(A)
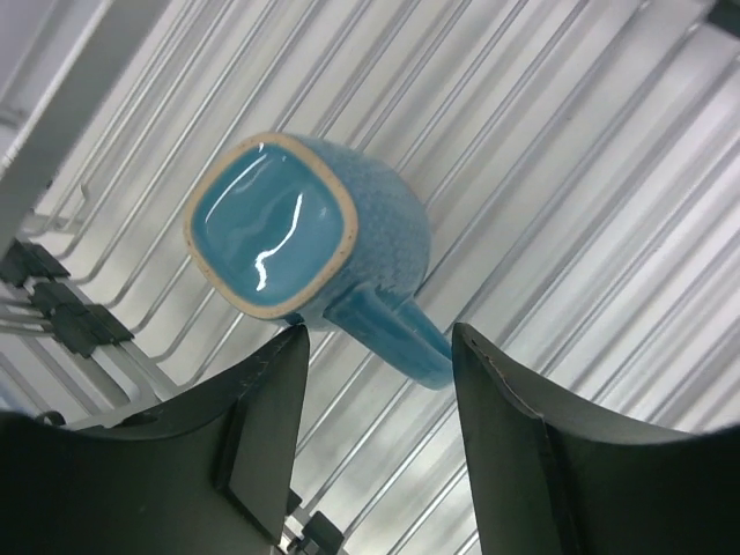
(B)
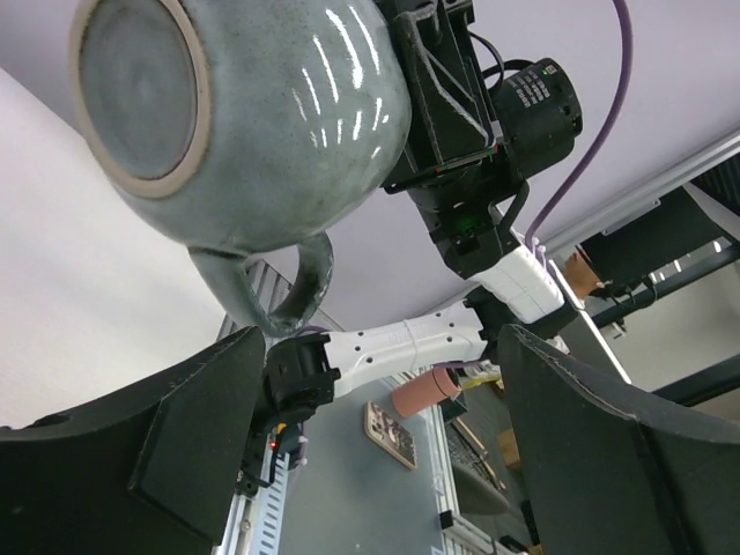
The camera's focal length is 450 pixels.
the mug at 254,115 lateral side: left
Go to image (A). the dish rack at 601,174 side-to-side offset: right by 12 cm
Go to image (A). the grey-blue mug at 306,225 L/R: left
